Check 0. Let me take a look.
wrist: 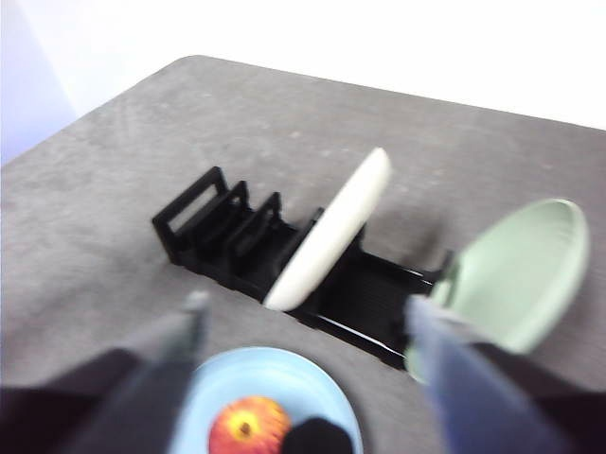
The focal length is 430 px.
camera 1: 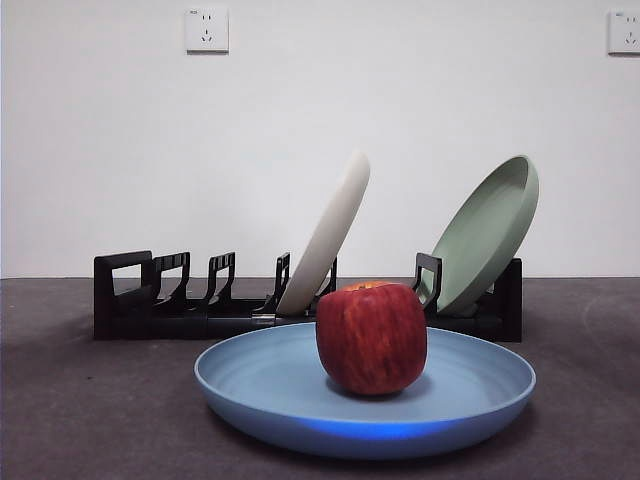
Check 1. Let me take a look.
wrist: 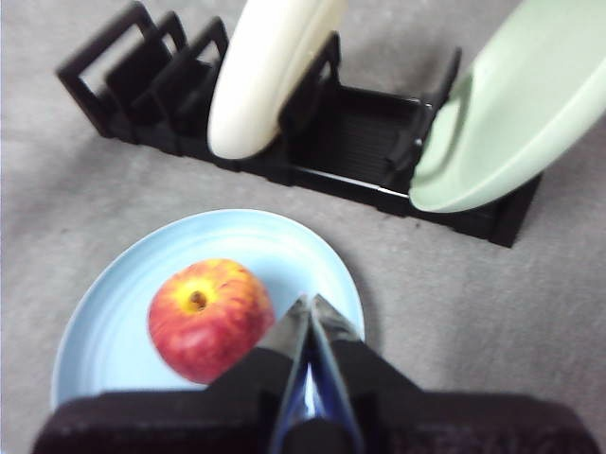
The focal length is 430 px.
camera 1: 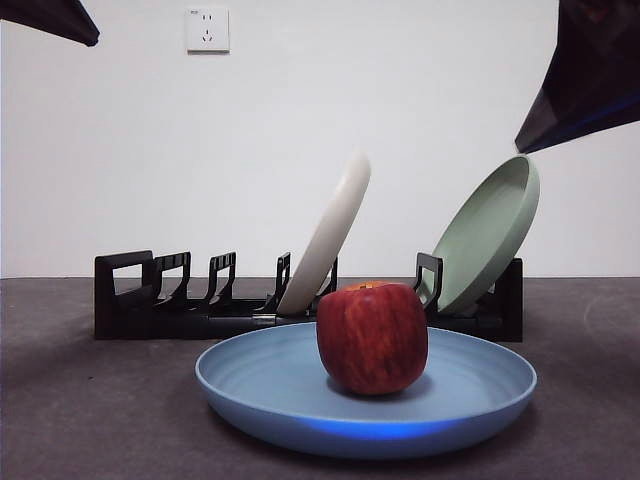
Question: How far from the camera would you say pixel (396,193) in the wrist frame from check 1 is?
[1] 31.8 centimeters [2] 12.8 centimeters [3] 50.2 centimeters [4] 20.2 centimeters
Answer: [1]

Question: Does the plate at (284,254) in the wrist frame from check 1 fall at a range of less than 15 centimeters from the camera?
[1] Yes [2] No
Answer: [2]

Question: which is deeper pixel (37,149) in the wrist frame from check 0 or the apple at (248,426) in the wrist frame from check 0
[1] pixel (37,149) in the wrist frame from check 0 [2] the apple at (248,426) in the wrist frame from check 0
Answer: [1]

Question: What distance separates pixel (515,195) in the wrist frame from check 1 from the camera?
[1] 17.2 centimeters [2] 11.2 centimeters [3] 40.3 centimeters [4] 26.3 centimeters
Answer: [4]

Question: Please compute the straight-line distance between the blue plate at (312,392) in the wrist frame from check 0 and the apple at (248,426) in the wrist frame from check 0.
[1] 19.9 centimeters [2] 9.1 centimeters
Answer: [2]

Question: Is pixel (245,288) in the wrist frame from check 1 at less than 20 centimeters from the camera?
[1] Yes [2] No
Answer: [2]

